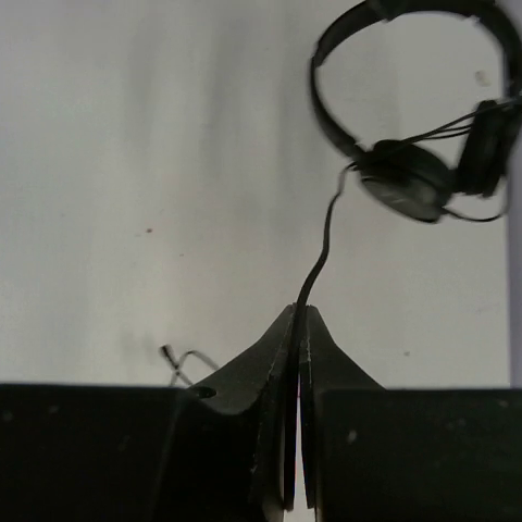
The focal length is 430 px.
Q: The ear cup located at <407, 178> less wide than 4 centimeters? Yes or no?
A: no
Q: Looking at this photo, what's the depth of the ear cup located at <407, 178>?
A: 29.2 centimeters
